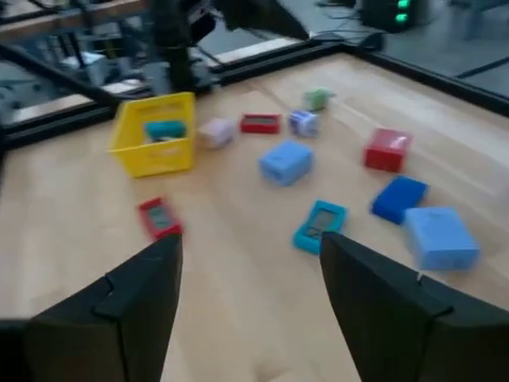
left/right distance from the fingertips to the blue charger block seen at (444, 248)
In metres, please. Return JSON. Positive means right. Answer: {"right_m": 0.183}
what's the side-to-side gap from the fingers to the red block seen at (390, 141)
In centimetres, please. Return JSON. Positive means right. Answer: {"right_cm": 20.0}
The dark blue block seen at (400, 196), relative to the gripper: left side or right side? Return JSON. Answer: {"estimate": "right"}
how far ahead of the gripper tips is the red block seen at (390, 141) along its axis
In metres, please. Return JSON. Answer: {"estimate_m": 0.330}
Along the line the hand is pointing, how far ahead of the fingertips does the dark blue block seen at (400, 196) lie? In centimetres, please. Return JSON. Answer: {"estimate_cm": 24.9}
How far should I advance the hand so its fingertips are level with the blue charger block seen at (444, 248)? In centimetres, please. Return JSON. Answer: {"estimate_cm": 16.6}
